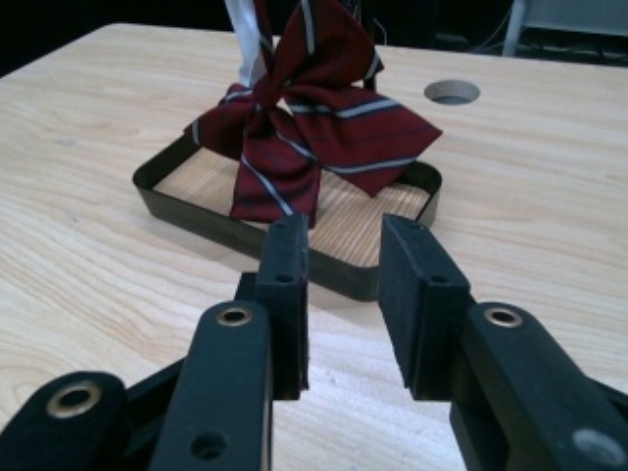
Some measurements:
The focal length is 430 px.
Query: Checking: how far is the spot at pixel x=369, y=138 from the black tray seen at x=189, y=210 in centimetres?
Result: 12.3 cm
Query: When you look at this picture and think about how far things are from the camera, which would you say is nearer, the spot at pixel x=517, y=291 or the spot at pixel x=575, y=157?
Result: the spot at pixel x=517, y=291
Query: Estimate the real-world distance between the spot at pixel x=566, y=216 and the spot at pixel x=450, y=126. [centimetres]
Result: 12.4 cm
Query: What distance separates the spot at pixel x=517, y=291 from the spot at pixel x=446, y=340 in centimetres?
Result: 18.1 cm
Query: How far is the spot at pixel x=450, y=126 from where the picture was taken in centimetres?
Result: 35.3 cm
